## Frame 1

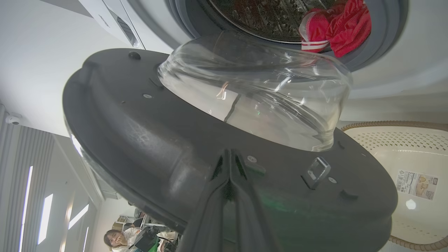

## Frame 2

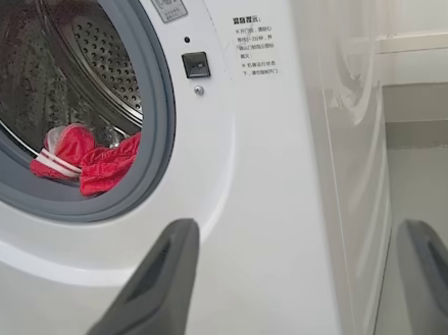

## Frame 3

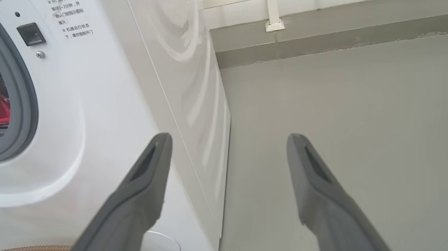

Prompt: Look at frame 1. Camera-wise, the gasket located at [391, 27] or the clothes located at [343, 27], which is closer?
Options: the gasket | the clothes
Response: the gasket

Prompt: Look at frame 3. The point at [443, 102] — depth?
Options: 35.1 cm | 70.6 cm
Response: 70.6 cm

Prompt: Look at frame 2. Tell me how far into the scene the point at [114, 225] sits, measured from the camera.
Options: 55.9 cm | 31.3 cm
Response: 55.9 cm

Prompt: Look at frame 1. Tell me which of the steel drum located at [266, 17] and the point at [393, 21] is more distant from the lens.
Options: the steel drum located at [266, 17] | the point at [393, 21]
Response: the steel drum located at [266, 17]

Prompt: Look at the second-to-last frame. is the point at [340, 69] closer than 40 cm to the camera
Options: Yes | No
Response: No

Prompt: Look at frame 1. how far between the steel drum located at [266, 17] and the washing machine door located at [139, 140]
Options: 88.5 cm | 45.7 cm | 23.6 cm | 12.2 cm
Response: 45.7 cm

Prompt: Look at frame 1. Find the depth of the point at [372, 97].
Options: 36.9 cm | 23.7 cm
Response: 36.9 cm

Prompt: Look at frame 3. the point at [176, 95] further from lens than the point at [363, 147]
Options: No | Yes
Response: No

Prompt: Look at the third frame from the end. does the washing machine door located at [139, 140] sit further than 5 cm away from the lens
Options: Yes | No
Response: Yes

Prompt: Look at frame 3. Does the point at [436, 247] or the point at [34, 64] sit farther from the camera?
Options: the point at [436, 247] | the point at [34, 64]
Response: the point at [436, 247]

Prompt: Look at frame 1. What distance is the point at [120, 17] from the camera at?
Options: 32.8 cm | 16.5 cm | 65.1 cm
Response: 32.8 cm

